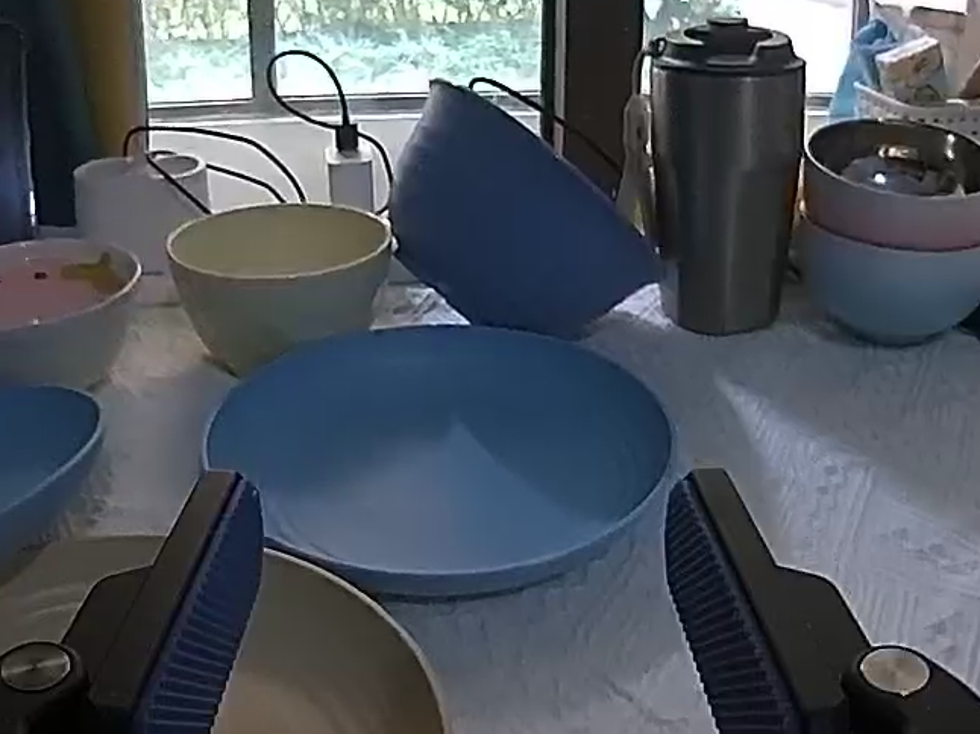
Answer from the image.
Q: Which way, left or right, should you tell someone standing behind the camera and facing the same way to turn so the steel tumbler at 727,178 is straight ahead?
A: right
Q: Which side of the steel tumbler at 727,178 do I nudge, right or left, so it ends up farther from the middle of the image?
A: left
